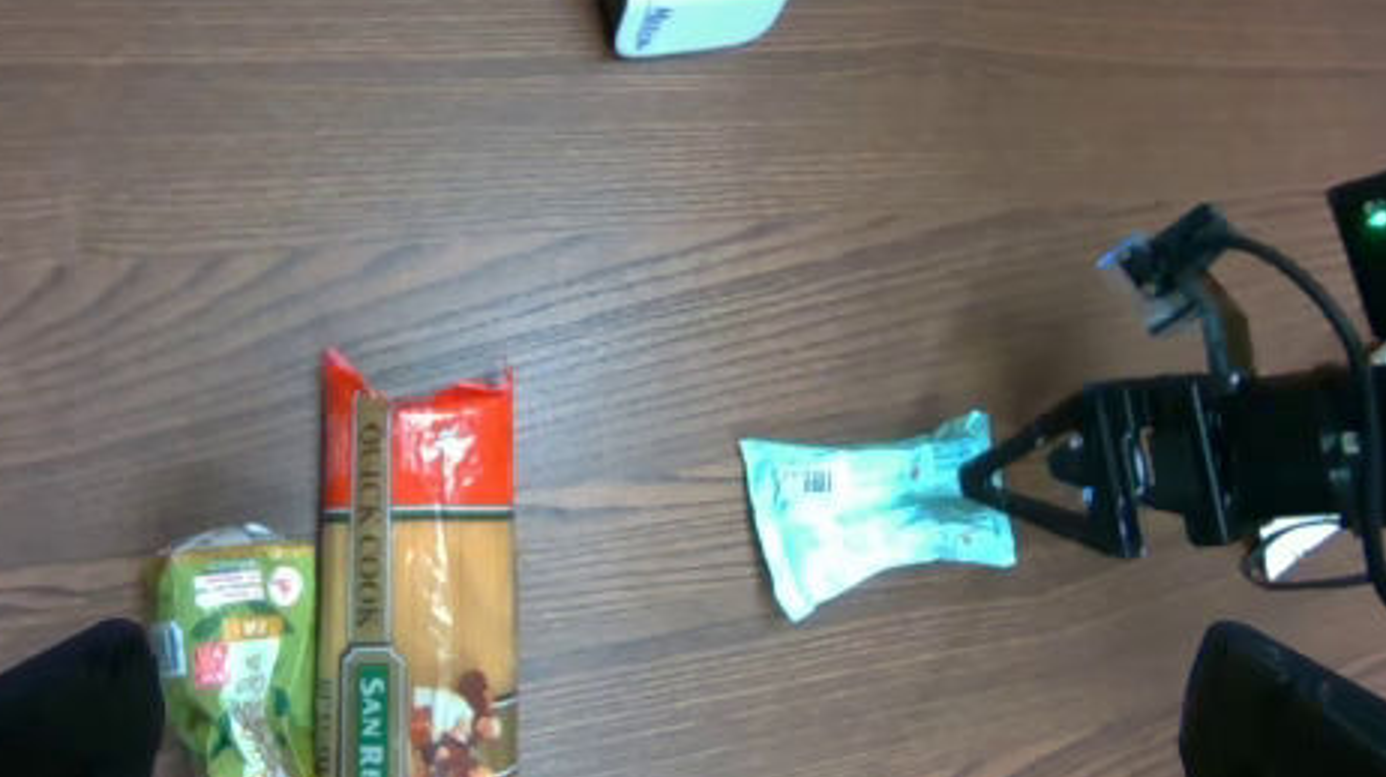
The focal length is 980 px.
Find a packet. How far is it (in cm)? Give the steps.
Location: (415, 541)
Opposite edges: (322, 610), (514, 610)
Apparent size = 514 - 322 = 192 px
True size ≈ 7.5 cm
Depth = focal length × true size / apparent size = 980 × 7.5 / 192 = 38.3 cm
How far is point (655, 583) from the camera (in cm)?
45.2
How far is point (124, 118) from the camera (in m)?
0.424
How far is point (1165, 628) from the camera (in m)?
0.531
